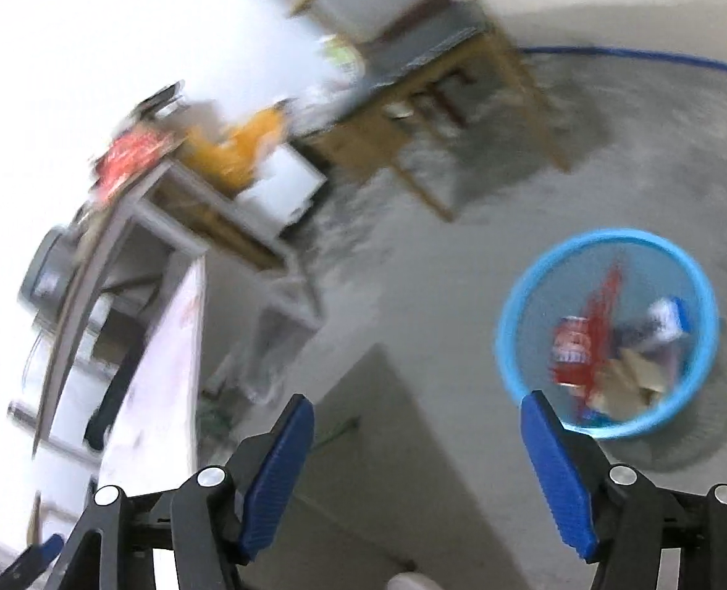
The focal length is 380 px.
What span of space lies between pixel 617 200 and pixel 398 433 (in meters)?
0.645

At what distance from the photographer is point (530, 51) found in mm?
1138

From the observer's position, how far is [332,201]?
163.5 centimetres

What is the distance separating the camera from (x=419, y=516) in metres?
0.590

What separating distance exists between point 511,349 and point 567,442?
1.164 feet

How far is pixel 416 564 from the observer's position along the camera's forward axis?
1.760 feet

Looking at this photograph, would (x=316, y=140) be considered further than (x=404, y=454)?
Yes

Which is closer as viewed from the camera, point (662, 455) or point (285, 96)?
point (662, 455)

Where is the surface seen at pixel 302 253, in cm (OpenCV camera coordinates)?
(-25.2, -16.9, 155.4)

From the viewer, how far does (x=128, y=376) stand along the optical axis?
4.247 ft

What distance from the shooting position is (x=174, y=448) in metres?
0.312

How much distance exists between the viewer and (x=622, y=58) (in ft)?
2.553

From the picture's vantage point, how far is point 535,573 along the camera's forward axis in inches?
15.52

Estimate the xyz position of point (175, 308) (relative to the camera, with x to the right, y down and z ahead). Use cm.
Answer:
(-32.5, 2.1, 59.8)

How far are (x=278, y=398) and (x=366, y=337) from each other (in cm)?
37.3

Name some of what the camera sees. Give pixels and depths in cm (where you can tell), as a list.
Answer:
- blue mesh trash basket [708,314]
- red can [572,342]: 42.2 cm
- cluttered shelf [161,178]
- red snack bag [603,302]
- blue-white carton [664,320]: 32.2 cm

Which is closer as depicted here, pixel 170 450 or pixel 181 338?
pixel 170 450

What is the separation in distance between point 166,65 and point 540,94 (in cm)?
189.5
